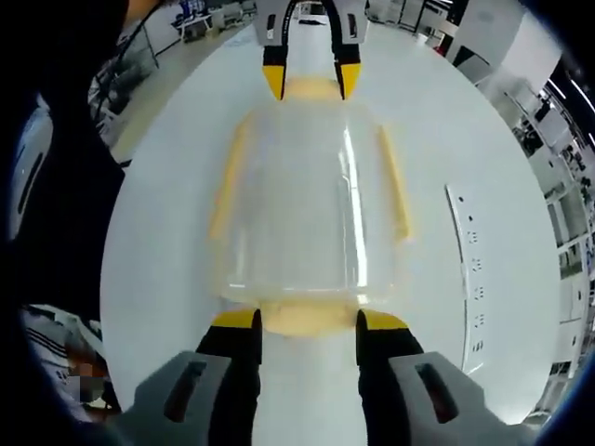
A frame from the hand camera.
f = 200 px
So how much further back is the point at (410, 81) than the point at (325, 161), then? Use m.
0.124 m
How far is the point at (391, 79) from me, looking through this camera? Use m.
0.367 m
From the camera's viewpoint, is the point at (261, 177) closer in than the point at (215, 126)? True or false?
true
Who is nearer to the camera, the point at (339, 123) or the point at (285, 274)?
the point at (285, 274)
how far between the point at (410, 81) and the point at (339, 123)
Use m.
0.344 m
